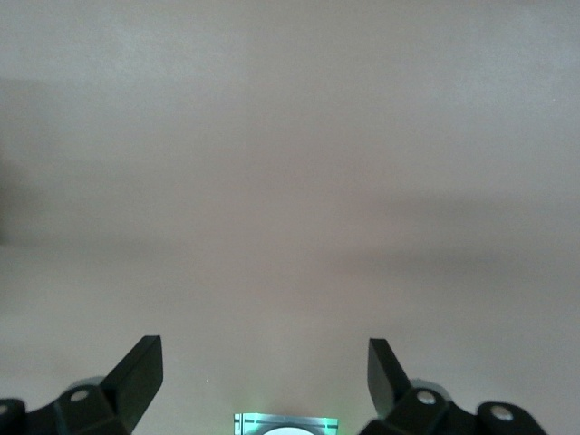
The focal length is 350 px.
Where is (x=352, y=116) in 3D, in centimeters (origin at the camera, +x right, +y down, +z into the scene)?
(8.6, -14.5, 49.5)

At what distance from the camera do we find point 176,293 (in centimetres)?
58.0

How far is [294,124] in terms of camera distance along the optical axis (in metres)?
0.500

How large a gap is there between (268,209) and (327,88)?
194 mm

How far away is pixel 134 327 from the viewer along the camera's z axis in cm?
60.1

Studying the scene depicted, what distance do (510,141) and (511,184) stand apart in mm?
63

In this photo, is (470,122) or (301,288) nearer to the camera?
(470,122)

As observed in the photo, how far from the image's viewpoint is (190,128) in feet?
1.659

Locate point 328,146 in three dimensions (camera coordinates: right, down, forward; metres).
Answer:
(0.052, -0.105, 0.508)

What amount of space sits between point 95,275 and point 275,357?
332mm

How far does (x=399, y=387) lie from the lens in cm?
11.4

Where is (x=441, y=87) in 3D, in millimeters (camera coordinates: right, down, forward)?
(206, -182, 481)

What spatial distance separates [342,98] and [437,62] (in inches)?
5.33

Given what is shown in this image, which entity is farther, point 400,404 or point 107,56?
point 107,56

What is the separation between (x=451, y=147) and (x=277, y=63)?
273 mm

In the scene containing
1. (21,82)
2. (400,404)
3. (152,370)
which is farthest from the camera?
(21,82)

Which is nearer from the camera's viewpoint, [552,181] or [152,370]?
[152,370]

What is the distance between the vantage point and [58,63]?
0.486 meters

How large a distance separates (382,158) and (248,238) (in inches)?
9.30

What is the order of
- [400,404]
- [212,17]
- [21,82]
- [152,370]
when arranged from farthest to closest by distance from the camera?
1. [21,82]
2. [212,17]
3. [152,370]
4. [400,404]

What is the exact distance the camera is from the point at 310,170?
20.40 inches

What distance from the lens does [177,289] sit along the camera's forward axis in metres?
0.579

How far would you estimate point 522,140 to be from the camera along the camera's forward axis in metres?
0.497
